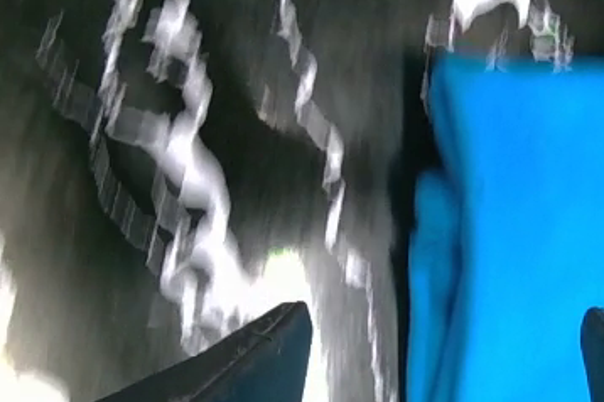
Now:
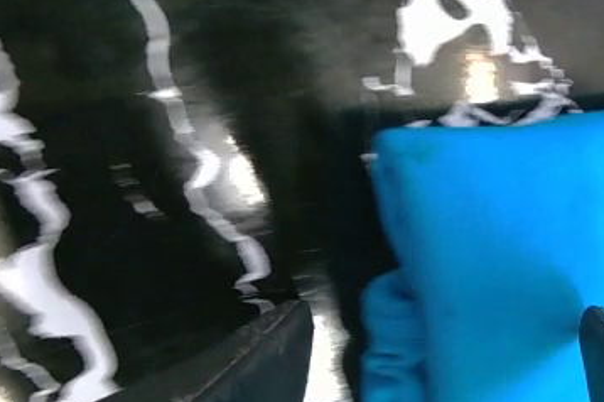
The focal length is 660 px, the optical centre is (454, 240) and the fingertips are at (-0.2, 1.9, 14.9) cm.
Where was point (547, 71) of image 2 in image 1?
[557, 34]
